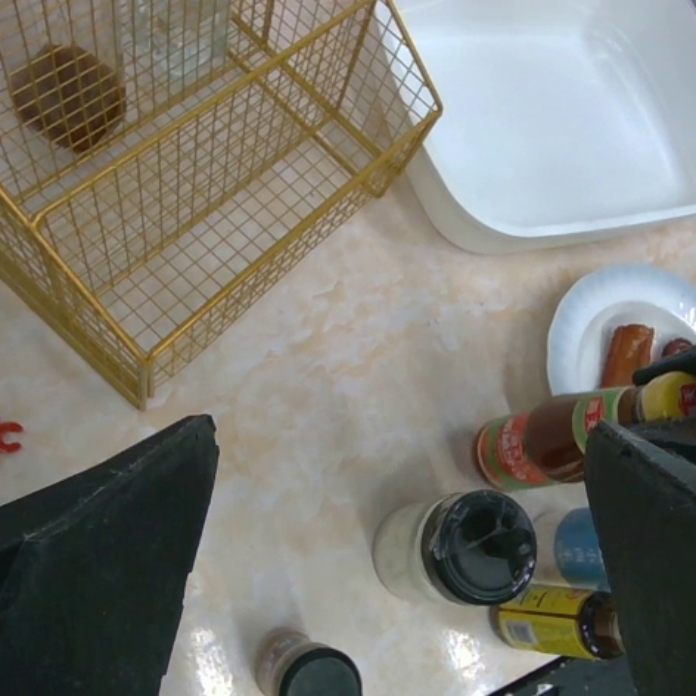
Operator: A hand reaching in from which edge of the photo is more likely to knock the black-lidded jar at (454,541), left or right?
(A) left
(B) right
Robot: B
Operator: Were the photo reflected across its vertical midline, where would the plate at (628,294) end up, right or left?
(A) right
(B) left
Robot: B
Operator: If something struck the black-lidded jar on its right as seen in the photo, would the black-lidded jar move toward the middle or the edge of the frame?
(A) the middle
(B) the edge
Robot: A
